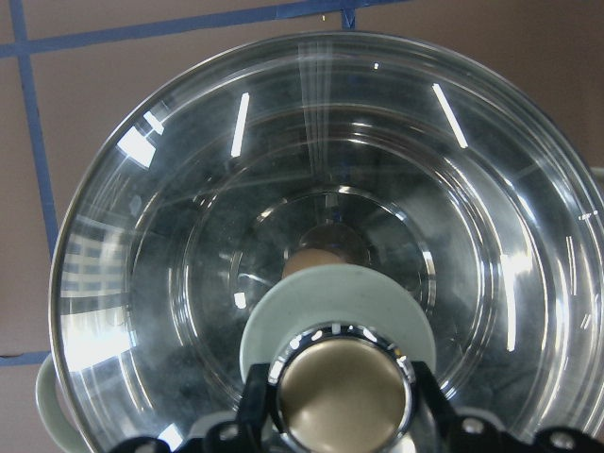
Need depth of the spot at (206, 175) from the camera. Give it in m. 0.240 m.
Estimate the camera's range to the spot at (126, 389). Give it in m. 0.214 m.
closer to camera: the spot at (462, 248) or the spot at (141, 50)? The spot at (462, 248).
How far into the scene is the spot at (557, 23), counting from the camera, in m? 0.299 m.
